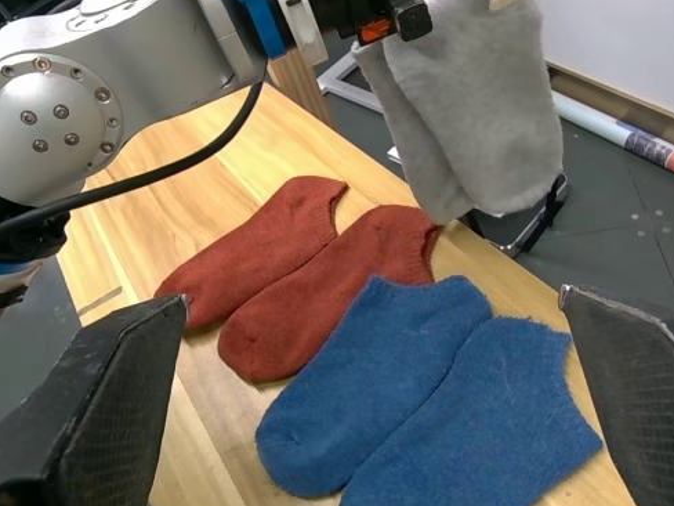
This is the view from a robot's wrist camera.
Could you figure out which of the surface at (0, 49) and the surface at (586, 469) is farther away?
The surface at (586, 469)
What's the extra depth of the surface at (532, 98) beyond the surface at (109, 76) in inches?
4.7 inches
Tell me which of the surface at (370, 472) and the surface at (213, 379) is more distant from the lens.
The surface at (213, 379)
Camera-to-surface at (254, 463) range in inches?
13.5 inches
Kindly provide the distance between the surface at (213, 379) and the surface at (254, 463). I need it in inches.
3.0 inches
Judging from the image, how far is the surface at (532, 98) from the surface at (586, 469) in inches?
8.3 inches
